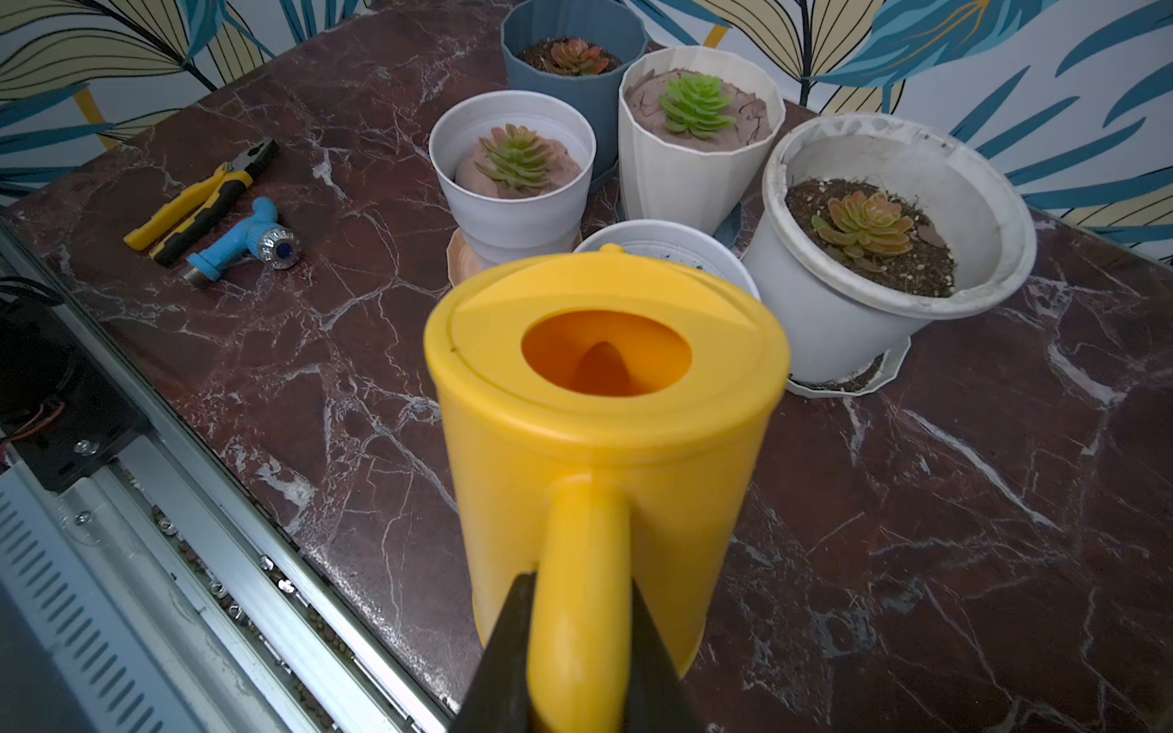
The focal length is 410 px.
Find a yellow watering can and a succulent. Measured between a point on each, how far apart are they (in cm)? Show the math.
Yellow watering can: pixel (645, 398), depth ~ 8.3 cm
Succulent: pixel (694, 100), depth ~ 34.1 cm
Difference in the image plane ~ 22.4 cm
Depth difference = 34.1 - 8.3 = 25.8 cm
Distance = sqrt(difference in the image plane**2 + depth difference**2) = sqrt(22.4**2 + 25.8**2) = 34.2 cm
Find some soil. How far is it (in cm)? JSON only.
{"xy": [918, 273], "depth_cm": 29.9}
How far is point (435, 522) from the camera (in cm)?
31.6
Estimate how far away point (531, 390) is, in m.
0.08
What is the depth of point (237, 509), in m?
0.32
